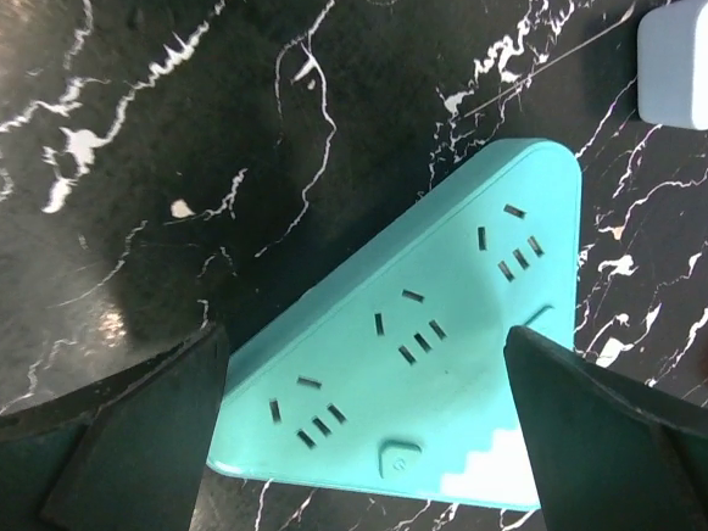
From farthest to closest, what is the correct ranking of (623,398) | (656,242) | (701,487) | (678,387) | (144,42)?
(678,387)
(656,242)
(144,42)
(623,398)
(701,487)

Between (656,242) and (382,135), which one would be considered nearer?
(382,135)

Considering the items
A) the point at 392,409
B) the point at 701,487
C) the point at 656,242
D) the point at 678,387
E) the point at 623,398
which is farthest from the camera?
the point at 678,387

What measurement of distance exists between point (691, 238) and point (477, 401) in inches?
5.86

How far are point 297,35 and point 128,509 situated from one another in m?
0.129

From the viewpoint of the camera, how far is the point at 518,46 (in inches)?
6.50

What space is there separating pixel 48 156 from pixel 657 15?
0.205m

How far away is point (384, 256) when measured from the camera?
5.85 inches

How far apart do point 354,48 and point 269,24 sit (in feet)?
0.086

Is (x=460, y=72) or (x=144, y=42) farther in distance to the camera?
(x=460, y=72)

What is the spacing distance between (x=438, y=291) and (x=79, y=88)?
4.60 inches

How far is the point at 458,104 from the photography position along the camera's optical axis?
166 mm

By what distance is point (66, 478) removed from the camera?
2.84 inches

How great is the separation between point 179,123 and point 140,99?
0.038 ft

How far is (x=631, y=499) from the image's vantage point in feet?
0.243

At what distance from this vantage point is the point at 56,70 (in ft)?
0.421

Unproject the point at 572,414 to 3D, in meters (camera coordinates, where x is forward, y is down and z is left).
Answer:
(0.097, 0.031, -0.046)

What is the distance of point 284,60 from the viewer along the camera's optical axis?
5.68 inches

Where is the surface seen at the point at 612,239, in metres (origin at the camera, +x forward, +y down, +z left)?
(0.209, -0.012, -0.116)

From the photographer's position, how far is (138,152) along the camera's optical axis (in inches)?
5.55

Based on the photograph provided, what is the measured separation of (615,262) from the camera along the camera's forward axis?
0.215 m

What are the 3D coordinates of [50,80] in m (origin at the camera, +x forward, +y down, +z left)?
(0.129, -0.049, 0.080)

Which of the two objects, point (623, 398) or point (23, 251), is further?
point (23, 251)
